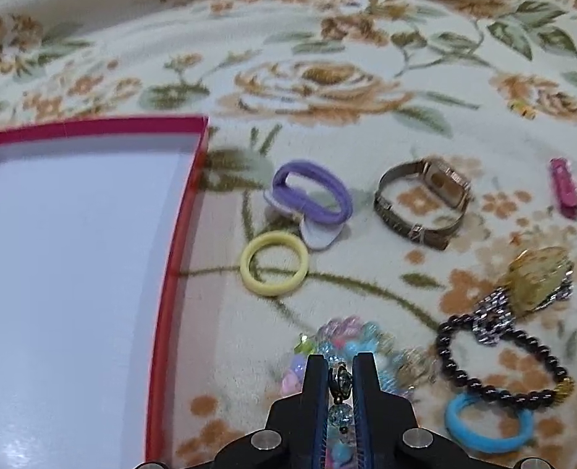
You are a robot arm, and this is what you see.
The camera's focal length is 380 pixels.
In this image, pixel (146, 229) is behind pixel (188, 413) by roughly 0.072 meters.
From the lens, pixel (536, 44) is about 0.496 meters away.
The distance between the lens and pixel (96, 261) is 0.206 meters.
Pixel (336, 144) sits 0.276 meters from the camera.
Pixel (239, 86) is more remote from the camera than pixel (346, 136) by 0.047 meters.
Going straight from pixel (536, 44) to pixel (146, 229) covers 0.657 meters.
